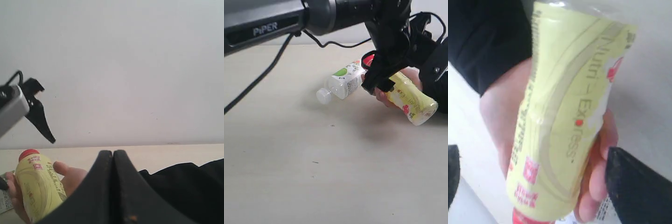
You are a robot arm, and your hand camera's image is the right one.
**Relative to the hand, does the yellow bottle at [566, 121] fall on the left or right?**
Right.

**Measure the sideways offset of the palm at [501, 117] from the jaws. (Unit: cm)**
Close to 3.0 cm to the left.

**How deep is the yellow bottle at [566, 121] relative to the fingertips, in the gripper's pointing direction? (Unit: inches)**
Around 1.0 in to go.

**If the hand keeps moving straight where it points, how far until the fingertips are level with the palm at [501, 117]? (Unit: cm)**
8.6 cm ahead.

